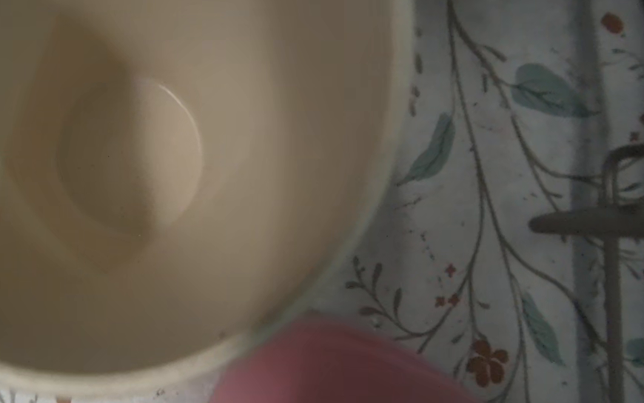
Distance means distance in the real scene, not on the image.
Query: how far away is point (x=380, y=172) from point (x=459, y=115)
No need to be exact. Tell me briefly.
Result: Around 13 cm, point to point.
Query: How far is point (x=488, y=181) from where the picture was taken? No need to be exact. Tell me briefly.
Result: Its depth is about 19 cm.
Query: Am I right that point (x=141, y=107) is closer to the camera than point (x=459, y=115), or not?
Result: yep
Query: Which one is deeper in the image, point (x=597, y=373) or point (x=380, y=172)? Tell me briefly.
Result: Point (x=597, y=373) is farther.
Query: For this image, determine the depth of point (x=134, y=167). No need to be exact. Tell me briefly.
Result: Somewhere near 15 cm.
Query: what's the real distance point (x=593, y=171) to point (x=134, y=167)
No need to be exact. Tell me briefly.
Result: roughly 16 cm
Query: What's the z-distance of point (x=593, y=171) from the camera? No need to be exact. Tell me briefly.
Result: Looks like 21 cm.
